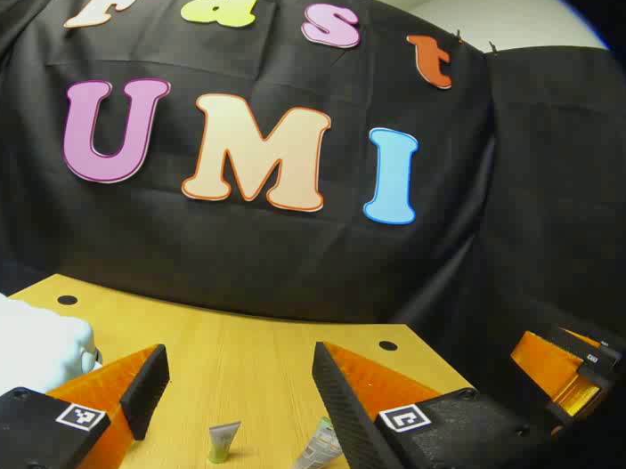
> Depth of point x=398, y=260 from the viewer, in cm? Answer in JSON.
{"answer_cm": 78}
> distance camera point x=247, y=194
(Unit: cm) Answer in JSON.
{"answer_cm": 64}
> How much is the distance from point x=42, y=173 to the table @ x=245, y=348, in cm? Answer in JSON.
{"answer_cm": 75}
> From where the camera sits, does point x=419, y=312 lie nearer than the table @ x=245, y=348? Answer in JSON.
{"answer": false}
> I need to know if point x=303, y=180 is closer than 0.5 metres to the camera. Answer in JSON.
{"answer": false}
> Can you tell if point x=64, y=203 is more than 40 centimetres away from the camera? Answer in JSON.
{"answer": true}
